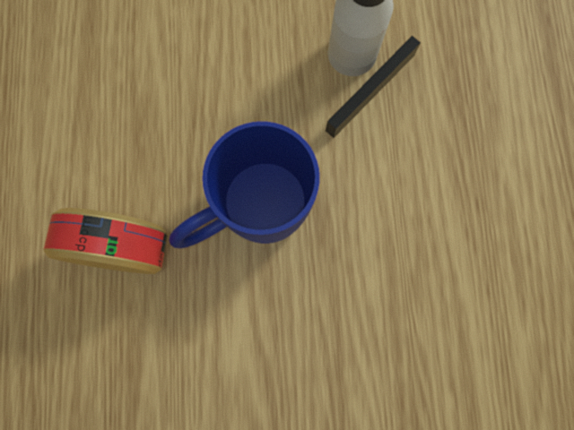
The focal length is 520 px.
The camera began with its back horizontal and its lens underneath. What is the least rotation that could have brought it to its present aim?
12 degrees
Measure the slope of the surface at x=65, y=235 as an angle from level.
21 degrees
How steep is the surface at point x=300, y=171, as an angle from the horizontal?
85 degrees
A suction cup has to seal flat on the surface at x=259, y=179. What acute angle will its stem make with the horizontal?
90 degrees
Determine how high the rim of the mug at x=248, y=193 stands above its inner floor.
8 centimetres
